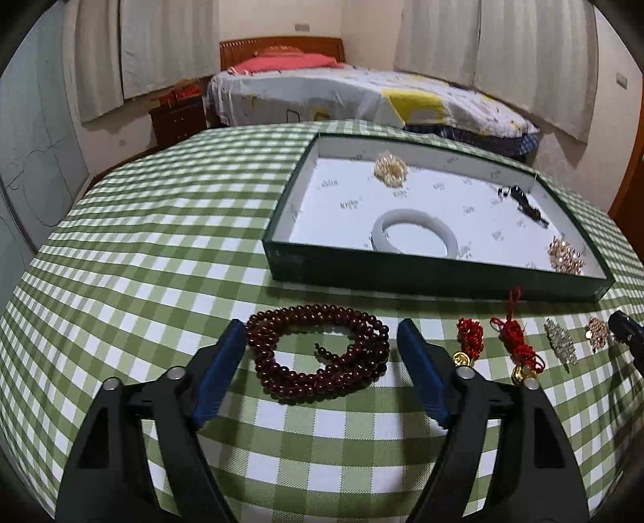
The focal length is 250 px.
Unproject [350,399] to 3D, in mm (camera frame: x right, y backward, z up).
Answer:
(14, -109, -69)

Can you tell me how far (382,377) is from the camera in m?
0.12

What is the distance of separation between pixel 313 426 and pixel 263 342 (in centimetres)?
5.1

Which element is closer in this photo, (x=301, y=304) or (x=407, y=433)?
(x=407, y=433)

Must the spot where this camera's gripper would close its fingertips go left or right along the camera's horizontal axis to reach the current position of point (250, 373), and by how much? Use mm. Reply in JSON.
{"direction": "left", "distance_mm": 38}

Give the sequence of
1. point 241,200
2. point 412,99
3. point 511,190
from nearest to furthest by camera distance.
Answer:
point 241,200 → point 511,190 → point 412,99

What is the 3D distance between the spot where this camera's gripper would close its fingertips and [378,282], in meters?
0.04

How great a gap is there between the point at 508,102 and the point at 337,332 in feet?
6.04

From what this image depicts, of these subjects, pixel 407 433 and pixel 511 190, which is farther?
pixel 511 190

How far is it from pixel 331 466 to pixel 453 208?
0.24 metres

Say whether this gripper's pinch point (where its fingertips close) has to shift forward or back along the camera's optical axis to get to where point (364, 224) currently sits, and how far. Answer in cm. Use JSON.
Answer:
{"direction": "forward", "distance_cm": 7.2}

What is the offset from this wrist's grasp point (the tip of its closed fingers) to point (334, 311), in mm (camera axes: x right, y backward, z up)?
(7, -5, 6)

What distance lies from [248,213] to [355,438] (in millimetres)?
193

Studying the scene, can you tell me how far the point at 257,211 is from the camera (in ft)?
0.71

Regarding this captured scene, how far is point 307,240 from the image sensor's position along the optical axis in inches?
7.37

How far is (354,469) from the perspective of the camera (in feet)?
0.27

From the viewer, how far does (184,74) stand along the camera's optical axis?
1.45 m

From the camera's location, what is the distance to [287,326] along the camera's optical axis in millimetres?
135

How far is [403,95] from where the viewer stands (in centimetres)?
46.8

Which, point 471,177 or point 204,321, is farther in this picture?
point 471,177

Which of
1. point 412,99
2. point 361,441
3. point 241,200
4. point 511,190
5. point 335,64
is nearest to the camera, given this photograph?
point 361,441

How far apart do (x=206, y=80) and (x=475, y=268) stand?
2481 millimetres

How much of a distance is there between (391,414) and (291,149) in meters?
0.33

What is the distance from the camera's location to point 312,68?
1.62 m

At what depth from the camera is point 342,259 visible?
13.6 centimetres

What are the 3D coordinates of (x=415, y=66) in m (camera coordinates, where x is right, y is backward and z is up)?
(0.763, -1.471, 1.591)

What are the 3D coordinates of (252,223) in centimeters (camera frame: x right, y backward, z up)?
(-6.0, -20.5, 3.1)
